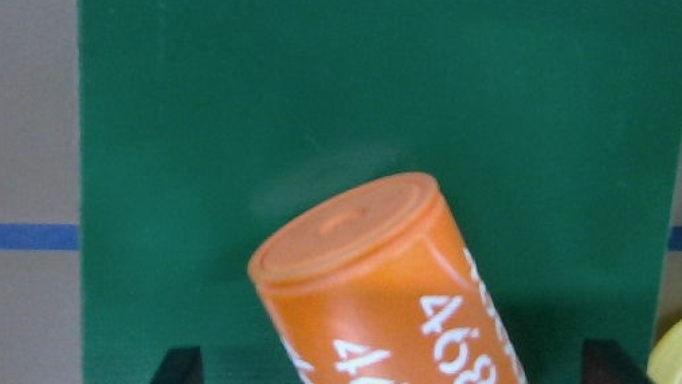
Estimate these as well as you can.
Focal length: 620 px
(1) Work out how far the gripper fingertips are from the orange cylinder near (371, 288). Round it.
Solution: 2 in
